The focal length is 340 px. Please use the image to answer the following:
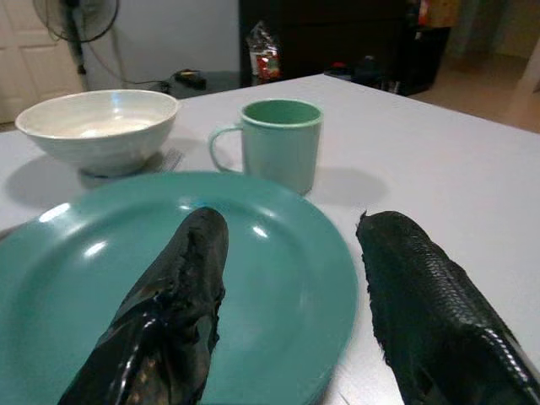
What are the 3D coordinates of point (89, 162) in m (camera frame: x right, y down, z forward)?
(-0.171, -0.035, 0.330)

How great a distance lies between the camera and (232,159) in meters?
0.423

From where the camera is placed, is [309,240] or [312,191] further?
[312,191]

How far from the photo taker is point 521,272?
0.269 meters

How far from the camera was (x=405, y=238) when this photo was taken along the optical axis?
0.076 metres

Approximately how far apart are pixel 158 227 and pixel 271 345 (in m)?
0.146

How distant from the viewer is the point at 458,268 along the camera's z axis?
0.224 ft

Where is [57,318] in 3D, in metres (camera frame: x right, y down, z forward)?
(-0.129, 0.074, 0.213)

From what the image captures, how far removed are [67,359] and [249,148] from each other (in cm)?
21.6

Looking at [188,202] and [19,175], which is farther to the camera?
[19,175]

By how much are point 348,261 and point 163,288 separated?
17.9 centimetres

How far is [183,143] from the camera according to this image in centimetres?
45.5

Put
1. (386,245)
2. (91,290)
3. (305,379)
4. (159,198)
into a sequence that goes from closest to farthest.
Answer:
1. (386,245)
2. (305,379)
3. (91,290)
4. (159,198)

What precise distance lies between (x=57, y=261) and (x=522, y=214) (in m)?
0.408

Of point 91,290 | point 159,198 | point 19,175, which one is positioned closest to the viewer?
point 91,290

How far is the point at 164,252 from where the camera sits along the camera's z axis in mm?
75

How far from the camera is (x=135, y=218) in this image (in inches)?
11.35

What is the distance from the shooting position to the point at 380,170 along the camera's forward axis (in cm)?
41.1

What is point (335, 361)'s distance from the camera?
0.554 feet

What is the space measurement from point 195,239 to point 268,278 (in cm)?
17.2

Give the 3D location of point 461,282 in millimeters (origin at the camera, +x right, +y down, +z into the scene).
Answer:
(36, 16, 65)

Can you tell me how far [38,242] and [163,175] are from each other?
110mm

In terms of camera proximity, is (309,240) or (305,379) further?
(309,240)
